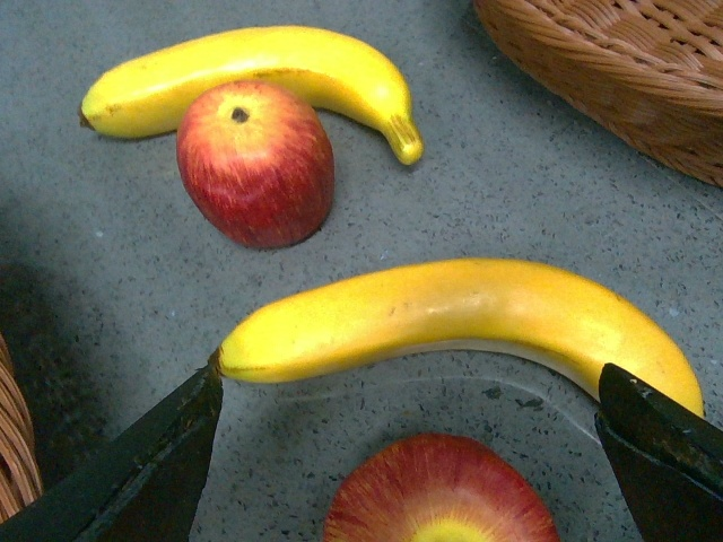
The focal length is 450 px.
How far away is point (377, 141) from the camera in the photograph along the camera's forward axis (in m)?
0.257

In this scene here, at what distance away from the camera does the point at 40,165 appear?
26.5 centimetres

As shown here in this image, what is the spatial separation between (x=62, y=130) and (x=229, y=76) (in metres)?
0.120

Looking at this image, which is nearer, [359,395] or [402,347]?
[402,347]

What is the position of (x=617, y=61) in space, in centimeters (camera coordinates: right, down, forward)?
(10.8, -9.2, 18.9)

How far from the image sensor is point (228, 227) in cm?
20.2

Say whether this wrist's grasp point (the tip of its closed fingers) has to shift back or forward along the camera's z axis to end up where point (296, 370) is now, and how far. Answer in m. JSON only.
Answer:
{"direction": "forward", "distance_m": 0.072}

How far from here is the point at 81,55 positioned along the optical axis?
31.0 centimetres

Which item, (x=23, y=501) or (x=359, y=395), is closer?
(x=23, y=501)

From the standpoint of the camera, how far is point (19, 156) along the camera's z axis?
0.270 meters

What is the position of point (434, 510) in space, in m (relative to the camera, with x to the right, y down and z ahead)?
(0.019, 0.060, 0.115)

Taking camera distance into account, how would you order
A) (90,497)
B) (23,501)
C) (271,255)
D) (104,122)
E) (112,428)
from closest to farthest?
(90,497) < (23,501) < (112,428) < (271,255) < (104,122)

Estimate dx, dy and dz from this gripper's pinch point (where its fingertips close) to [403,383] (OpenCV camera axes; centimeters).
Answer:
(0.9, 2.4, 9.2)

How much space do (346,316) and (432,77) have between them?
18.2 cm

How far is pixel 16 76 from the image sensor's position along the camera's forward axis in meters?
0.305

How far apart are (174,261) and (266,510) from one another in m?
0.127

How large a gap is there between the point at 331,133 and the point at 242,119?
8.5 centimetres

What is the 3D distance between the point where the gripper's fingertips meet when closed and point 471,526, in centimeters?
4.8

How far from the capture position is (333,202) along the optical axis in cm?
23.9

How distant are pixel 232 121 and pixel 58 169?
0.486 feet

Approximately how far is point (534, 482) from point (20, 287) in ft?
0.847

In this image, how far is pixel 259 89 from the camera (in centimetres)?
19.4

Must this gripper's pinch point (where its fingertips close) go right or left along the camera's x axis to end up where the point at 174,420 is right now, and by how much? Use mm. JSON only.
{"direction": "left", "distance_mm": 41}

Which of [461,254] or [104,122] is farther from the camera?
[104,122]

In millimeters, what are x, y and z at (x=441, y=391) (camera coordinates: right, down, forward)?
(34, 48, 191)

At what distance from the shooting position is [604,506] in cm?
16.8

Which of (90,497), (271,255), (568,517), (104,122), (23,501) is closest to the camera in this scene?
(90,497)
